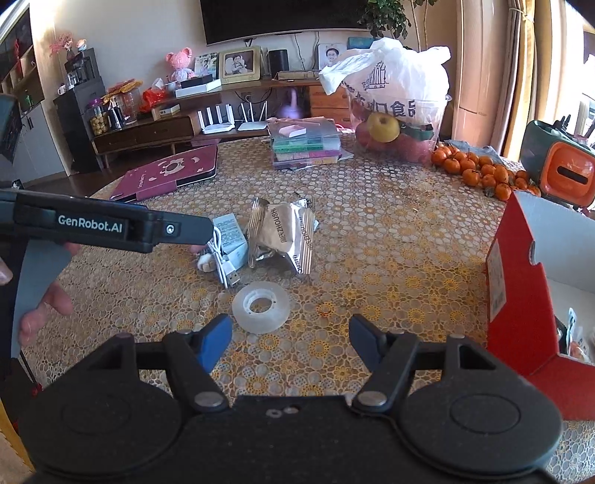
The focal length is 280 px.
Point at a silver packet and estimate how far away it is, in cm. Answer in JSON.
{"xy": [282, 229], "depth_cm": 31.8}
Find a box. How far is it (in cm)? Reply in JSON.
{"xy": [523, 261], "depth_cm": 18.5}
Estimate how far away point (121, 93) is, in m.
1.764
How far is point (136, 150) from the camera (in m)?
2.286
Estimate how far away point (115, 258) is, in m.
0.379
